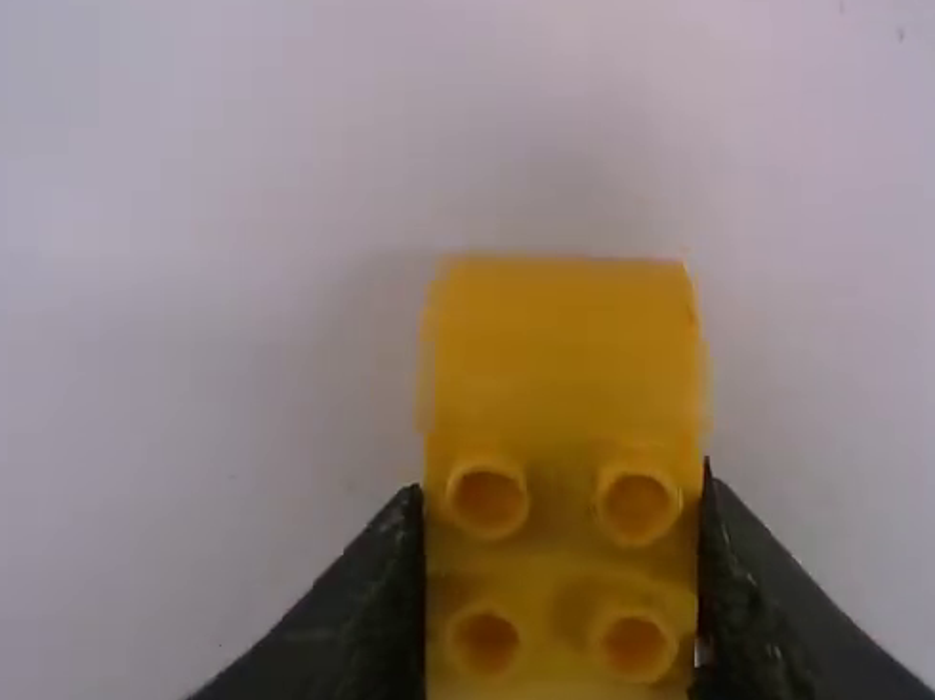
Question: Checking: how far is the yellow block at (565, 536) from my camera right now in m? Answer in JSON.
Answer: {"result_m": 0.081}

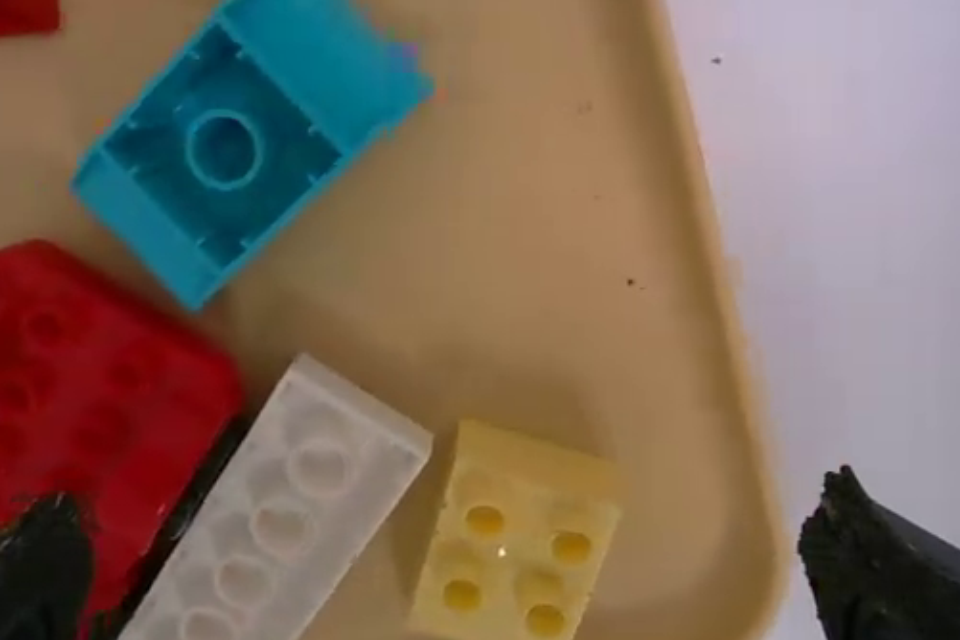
Question: Checking: how far is the white brick at (255, 554) from my camera right now in m? Answer in JSON.
Answer: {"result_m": 0.152}

